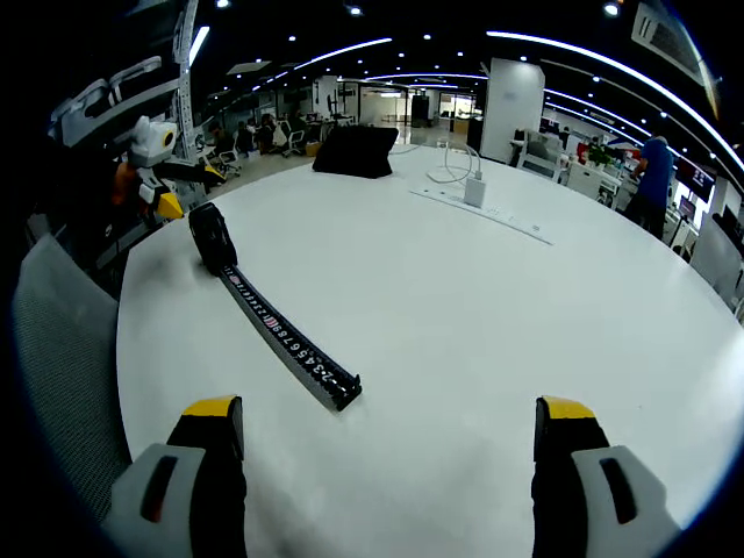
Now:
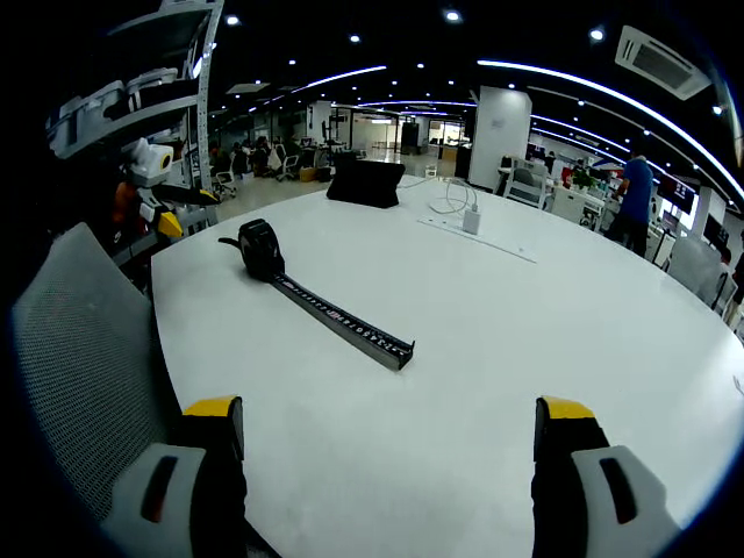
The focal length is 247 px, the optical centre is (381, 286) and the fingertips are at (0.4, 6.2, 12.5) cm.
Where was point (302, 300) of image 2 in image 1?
[243, 300]
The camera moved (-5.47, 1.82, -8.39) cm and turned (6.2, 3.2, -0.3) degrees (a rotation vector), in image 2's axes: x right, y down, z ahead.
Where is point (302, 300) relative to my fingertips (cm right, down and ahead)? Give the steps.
In image 1: (243, 300)
Lens distortion: too large to triangulate
Depth by eye ≈ 30.4 cm
Right of the camera ≈ -10.0 cm
Down from the camera ≈ 1.8 cm
Offset = (right, down, depth) - fingertips = (-10.0, 1.8, 30.4) - (0.4, 6.2, 12.5) = (-10.4, -4.4, 17.9) cm
Would closing now pinch that exact spot? no
